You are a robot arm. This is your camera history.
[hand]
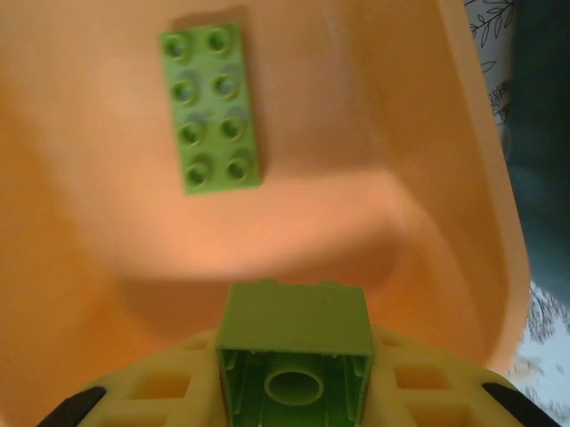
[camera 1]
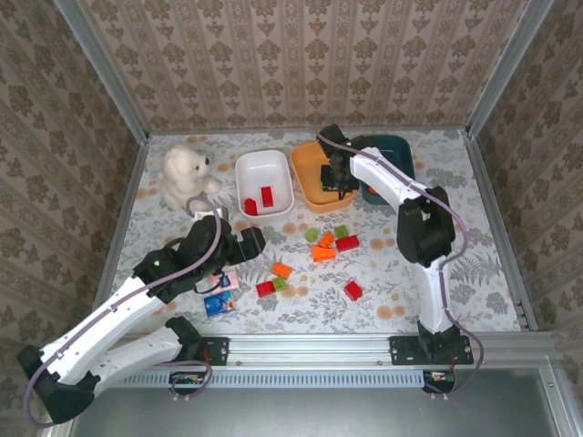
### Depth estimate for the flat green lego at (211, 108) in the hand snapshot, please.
~0.135 m

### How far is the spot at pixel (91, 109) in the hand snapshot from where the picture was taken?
~0.147 m

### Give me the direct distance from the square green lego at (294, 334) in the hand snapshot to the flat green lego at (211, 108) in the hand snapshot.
~0.095 m

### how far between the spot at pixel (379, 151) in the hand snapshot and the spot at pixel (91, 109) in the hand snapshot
~0.123 m

